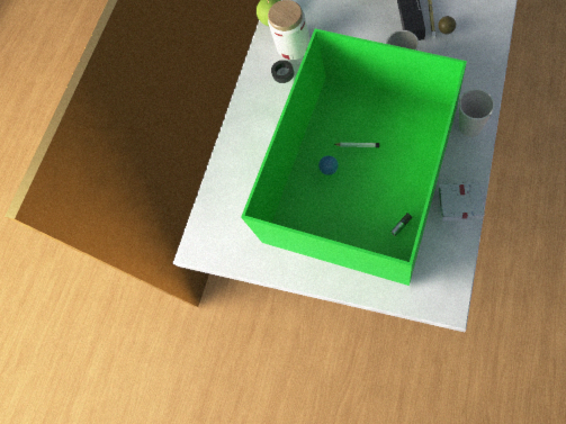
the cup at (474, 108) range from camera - 1113 mm
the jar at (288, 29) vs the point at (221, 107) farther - the point at (221, 107)
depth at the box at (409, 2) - 1215 mm
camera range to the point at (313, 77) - 1146 mm
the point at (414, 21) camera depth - 1197 mm
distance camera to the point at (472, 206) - 1062 mm
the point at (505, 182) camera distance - 1945 mm
